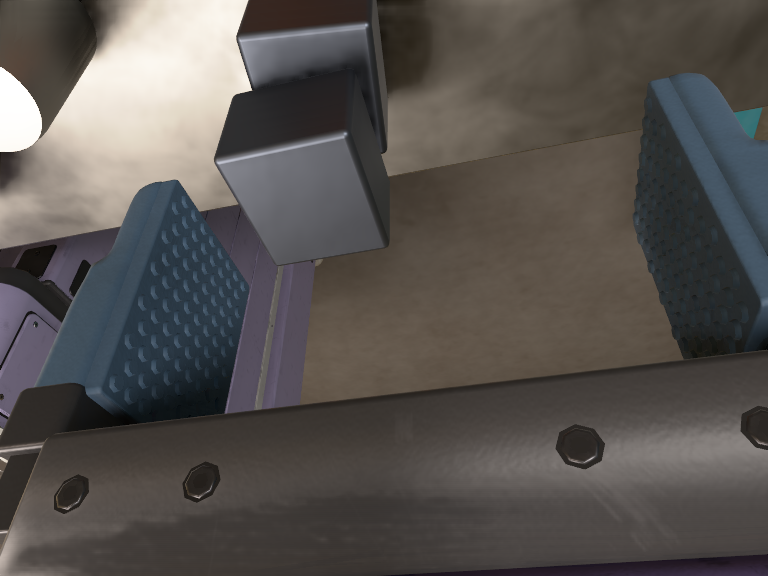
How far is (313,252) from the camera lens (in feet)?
0.929

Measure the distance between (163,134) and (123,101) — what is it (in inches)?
1.09

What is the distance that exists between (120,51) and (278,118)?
0.126 m

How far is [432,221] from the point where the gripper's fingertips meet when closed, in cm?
146.1

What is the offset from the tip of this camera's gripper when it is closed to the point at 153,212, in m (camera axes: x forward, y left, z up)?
(-0.011, 0.053, -0.004)

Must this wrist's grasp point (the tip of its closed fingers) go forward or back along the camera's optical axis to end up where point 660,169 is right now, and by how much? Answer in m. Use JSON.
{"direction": "back", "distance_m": 0.023}

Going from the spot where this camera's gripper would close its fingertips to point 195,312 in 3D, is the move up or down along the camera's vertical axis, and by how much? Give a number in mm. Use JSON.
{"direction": "down", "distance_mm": 24}

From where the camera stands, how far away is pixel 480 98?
33.0 centimetres

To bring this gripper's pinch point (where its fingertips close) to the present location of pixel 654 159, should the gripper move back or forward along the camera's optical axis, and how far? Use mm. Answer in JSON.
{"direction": "back", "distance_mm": 20}

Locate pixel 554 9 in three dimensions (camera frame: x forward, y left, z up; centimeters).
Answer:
(29.1, -8.5, 13.9)

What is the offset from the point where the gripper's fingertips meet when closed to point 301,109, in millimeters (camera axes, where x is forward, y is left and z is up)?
(118, 42, 57)

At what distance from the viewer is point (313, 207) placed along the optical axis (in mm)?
260

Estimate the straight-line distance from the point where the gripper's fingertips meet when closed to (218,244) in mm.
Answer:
48

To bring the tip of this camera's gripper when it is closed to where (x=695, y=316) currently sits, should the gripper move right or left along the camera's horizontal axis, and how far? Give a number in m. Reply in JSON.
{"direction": "right", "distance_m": 0.047}

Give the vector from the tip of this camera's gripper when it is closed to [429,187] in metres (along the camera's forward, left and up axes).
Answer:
(1.354, -0.109, 0.236)

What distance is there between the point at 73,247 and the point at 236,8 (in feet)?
1.254

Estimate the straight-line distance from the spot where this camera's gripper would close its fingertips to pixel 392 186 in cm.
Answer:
137.4

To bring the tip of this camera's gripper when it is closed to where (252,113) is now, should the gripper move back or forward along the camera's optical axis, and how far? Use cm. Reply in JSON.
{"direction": "forward", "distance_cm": 12.6}

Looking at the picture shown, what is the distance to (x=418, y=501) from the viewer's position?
0.061 metres

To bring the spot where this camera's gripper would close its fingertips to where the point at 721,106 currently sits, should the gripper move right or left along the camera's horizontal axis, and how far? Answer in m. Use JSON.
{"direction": "right", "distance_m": 0.049}
